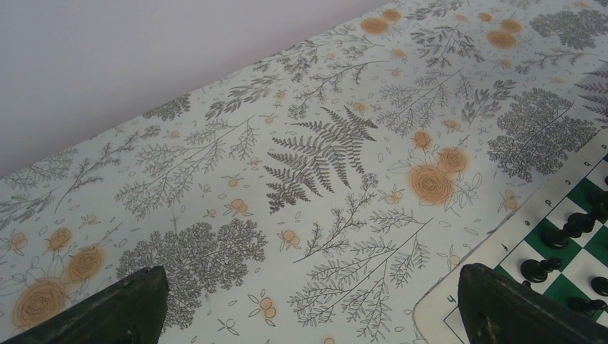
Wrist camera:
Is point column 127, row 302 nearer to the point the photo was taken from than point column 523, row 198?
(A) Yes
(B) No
A

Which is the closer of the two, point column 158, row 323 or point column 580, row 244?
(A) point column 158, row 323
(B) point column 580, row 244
A

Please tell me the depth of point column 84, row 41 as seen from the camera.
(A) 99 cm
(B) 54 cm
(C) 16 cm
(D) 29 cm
D

